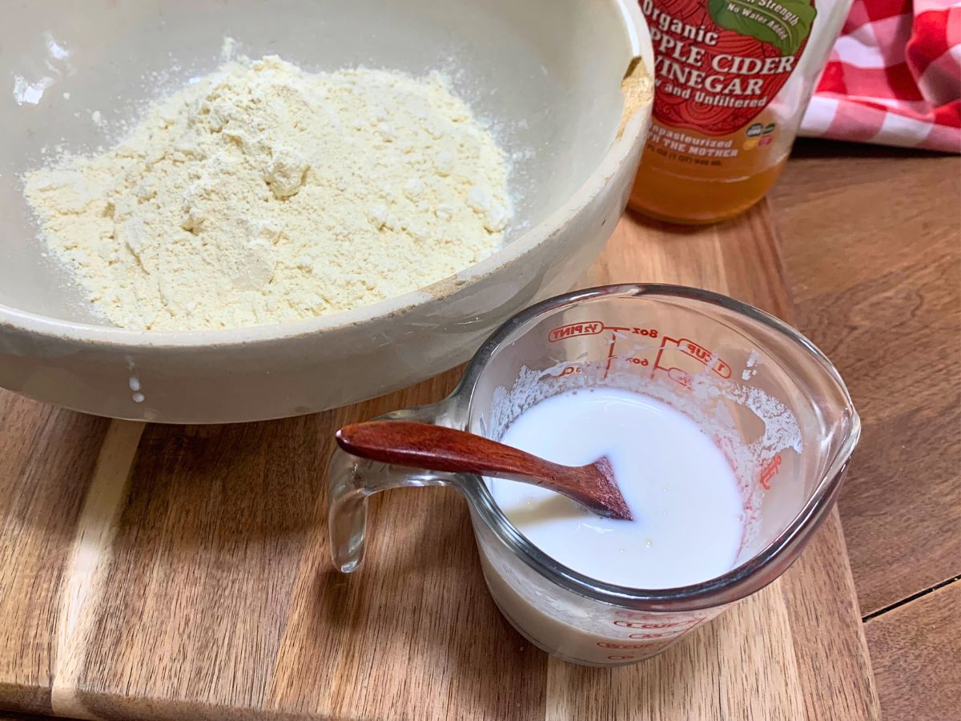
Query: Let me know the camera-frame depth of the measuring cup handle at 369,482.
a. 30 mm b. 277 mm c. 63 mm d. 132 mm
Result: b
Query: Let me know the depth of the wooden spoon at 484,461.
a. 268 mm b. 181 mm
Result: a
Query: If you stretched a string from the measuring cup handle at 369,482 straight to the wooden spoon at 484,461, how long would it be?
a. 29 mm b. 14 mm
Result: a
